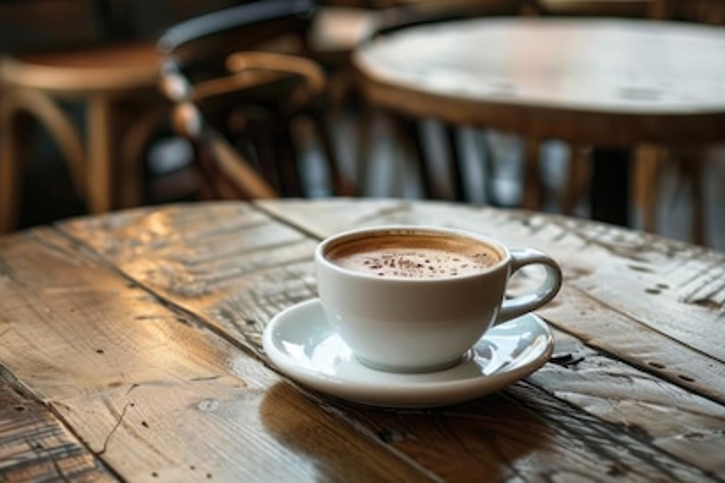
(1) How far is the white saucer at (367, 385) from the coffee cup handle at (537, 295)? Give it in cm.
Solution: Approximately 11.6 cm.
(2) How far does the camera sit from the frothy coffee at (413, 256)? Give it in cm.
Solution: Approximately 95.8 cm.
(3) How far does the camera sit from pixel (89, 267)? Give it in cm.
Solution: Approximately 114.4 cm.
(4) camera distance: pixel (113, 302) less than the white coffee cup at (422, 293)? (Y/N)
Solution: N.
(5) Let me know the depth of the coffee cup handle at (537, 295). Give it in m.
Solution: Approximately 0.958 m.
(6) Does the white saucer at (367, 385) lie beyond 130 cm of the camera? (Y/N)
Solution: N.
